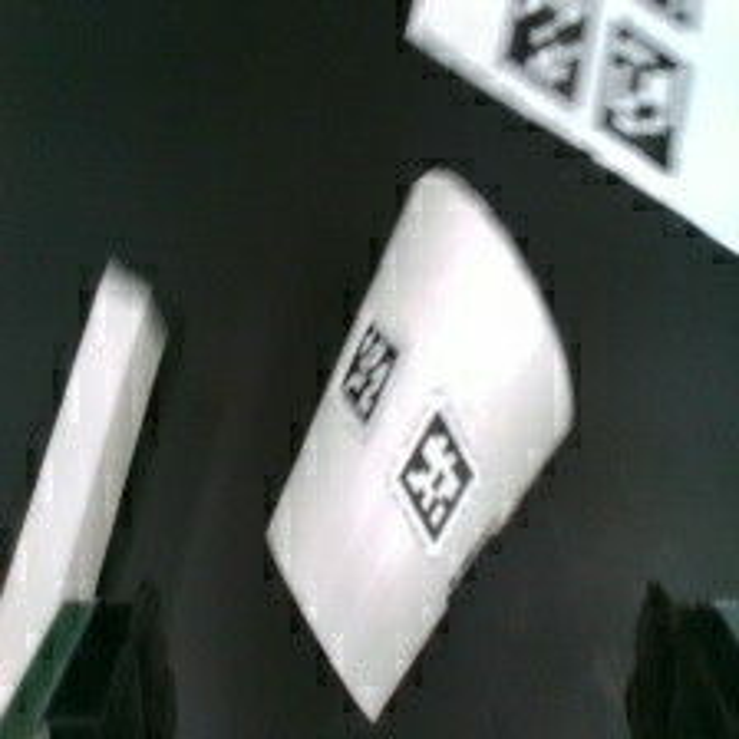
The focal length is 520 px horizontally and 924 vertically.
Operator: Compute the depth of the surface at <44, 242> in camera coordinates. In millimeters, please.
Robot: 256 millimeters
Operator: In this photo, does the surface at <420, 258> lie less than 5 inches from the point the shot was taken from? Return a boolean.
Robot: False
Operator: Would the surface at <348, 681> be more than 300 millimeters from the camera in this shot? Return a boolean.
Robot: False
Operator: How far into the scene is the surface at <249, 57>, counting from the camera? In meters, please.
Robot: 0.286 meters
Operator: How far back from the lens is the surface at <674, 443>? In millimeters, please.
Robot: 277 millimeters
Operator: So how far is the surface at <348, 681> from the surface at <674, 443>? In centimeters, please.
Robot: 19.5 centimeters
